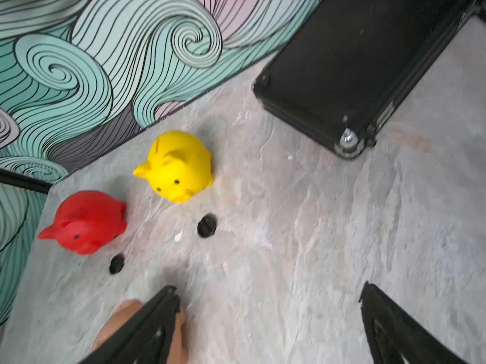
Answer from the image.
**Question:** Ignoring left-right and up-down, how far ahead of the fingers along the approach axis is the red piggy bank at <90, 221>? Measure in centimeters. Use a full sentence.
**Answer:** Only counting the approach direction, the red piggy bank at <90, 221> is forward of the fingertip plane by 24.7 cm.

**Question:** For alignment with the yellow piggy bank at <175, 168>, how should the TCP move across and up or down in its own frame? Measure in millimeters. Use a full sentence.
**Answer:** To line the gripper up with the yellow piggy bank at <175, 168> in its own frame, it should move 146 mm left and 45 mm down.

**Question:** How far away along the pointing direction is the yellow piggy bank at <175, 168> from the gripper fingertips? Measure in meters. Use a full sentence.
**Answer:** Along where the gripper points, the separation between its tips and the yellow piggy bank at <175, 168> is 0.238 m.

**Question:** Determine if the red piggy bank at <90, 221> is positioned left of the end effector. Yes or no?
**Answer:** yes

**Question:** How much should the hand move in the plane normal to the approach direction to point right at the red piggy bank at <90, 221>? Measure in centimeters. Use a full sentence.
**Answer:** To line the gripper up with the red piggy bank at <90, 221> in its own frame, it should move 33.2 cm left and 15.1 cm down.

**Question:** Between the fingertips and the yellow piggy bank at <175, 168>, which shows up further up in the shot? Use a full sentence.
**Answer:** The yellow piggy bank at <175, 168> is further up in the shot.

